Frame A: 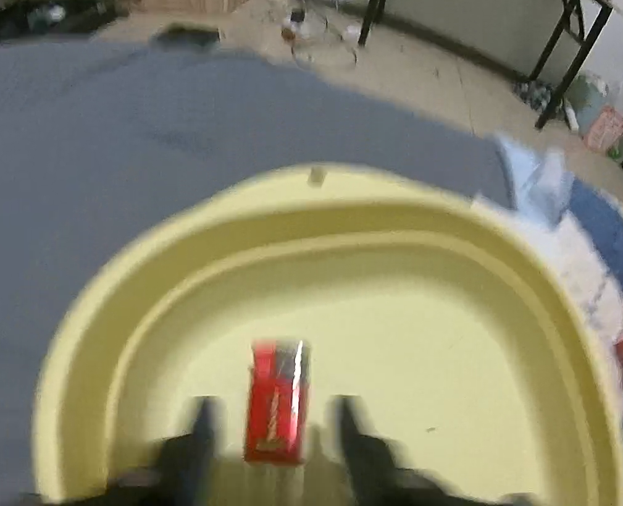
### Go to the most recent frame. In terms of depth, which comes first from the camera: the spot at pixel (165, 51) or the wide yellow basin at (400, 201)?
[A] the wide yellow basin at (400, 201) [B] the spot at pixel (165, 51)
A

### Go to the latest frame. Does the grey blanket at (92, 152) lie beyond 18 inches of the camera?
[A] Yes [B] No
B

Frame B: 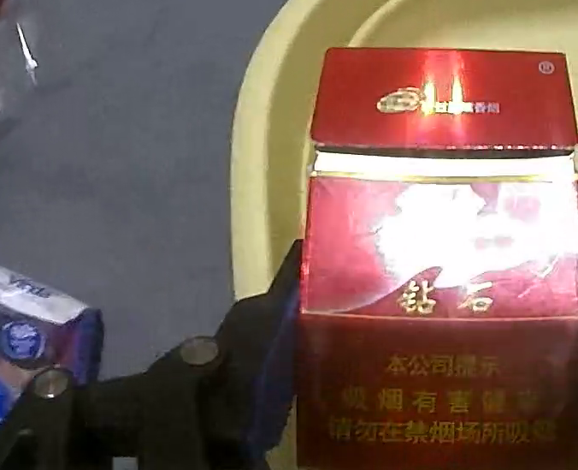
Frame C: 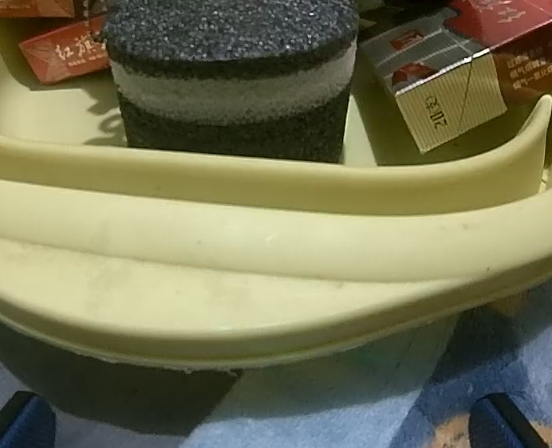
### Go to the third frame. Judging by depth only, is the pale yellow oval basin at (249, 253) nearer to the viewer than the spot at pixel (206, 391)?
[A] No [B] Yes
B

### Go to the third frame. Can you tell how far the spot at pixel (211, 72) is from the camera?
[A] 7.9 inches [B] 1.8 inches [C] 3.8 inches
C

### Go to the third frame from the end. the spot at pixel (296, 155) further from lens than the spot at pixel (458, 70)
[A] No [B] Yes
A

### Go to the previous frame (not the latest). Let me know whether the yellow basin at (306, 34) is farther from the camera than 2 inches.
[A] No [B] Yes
B

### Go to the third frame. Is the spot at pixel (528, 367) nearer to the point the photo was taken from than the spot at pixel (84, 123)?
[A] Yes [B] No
A

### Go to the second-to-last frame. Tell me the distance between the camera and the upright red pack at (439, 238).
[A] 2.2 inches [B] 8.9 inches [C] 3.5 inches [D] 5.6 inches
C

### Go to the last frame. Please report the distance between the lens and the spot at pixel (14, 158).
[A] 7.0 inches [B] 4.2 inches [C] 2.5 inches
B

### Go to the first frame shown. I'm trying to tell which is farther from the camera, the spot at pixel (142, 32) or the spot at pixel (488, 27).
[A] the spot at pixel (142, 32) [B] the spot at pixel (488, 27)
B

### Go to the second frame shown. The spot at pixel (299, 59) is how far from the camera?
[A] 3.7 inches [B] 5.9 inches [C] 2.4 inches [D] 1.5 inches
B

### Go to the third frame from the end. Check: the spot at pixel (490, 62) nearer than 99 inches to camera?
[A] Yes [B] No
A

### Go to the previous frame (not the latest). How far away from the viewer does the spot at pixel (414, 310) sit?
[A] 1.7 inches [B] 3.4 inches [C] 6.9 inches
B

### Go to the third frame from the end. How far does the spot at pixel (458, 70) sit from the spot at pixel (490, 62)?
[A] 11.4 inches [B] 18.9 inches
A

